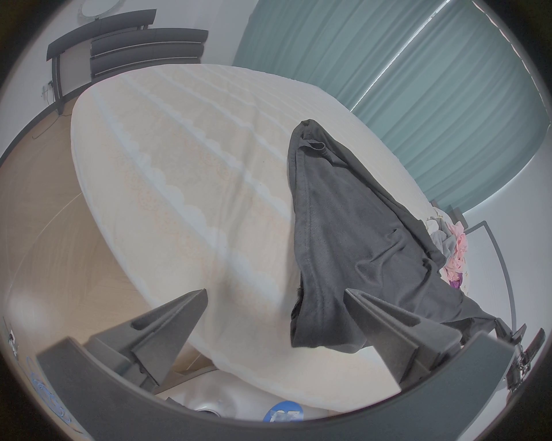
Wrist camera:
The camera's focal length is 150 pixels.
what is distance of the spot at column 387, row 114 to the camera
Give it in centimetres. 98.0 cm.
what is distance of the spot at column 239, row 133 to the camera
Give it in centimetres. 19.1 cm.
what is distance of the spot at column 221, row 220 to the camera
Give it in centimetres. 12.7 cm.
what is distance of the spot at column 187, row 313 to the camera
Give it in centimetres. 6.7 cm.
